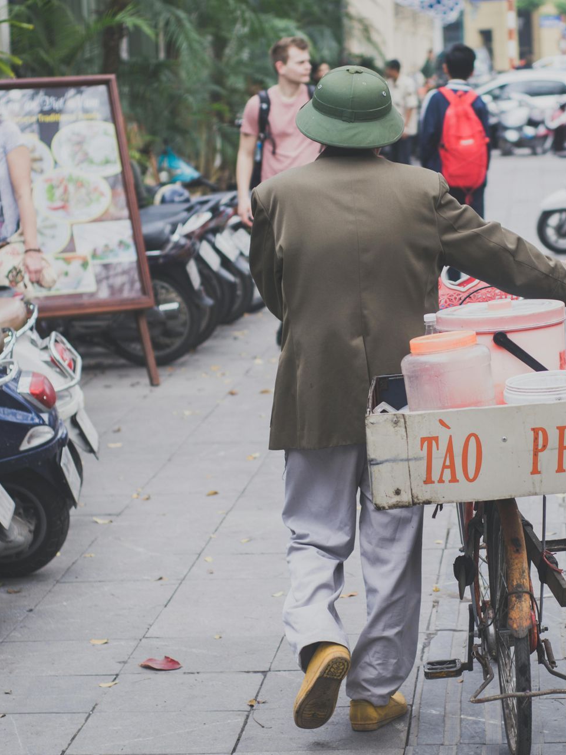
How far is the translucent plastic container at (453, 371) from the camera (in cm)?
327.9
